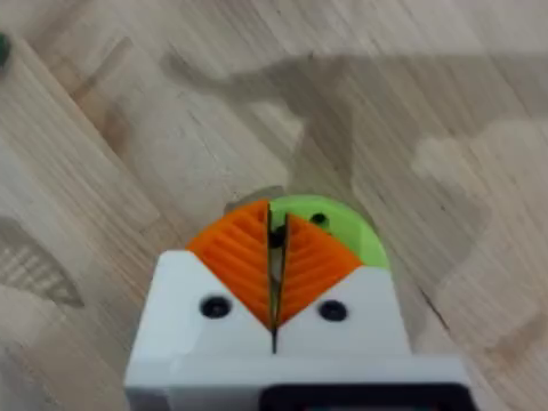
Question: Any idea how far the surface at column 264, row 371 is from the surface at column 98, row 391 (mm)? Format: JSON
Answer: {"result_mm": 199}

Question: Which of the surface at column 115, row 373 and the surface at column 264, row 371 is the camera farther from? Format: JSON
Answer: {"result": "surface at column 115, row 373"}

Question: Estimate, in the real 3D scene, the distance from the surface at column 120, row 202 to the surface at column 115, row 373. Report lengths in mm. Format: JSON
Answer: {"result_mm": 108}

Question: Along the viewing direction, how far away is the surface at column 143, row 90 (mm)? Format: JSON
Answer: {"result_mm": 224}

